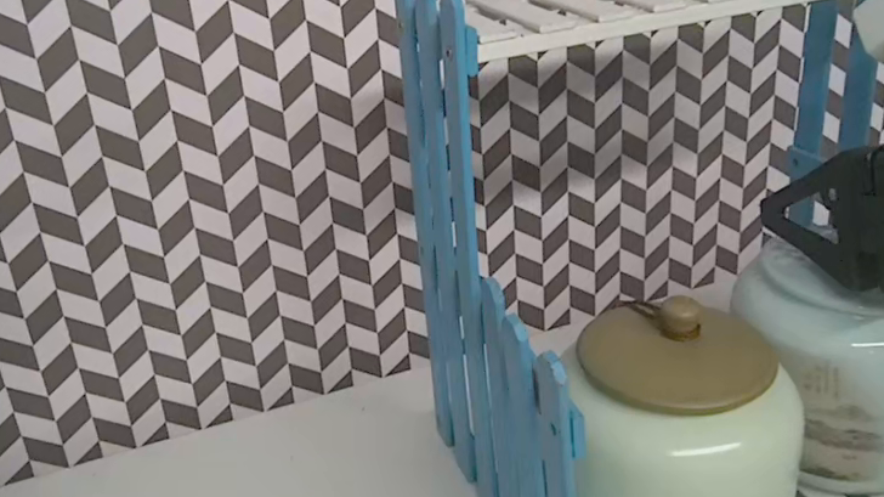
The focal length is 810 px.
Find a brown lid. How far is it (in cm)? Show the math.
Pixel: (684, 357)
Endpoints: (677, 295), (677, 413)
Apparent span = 413 - 295 = 118 px
Physical span ≈ 5.8 cm
Distance from the camera = focal length * physical span / apparent span = 810 * 5.8 / 118 = 39.8 cm
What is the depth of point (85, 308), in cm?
58.0
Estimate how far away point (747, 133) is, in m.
0.692
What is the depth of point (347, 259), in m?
0.628
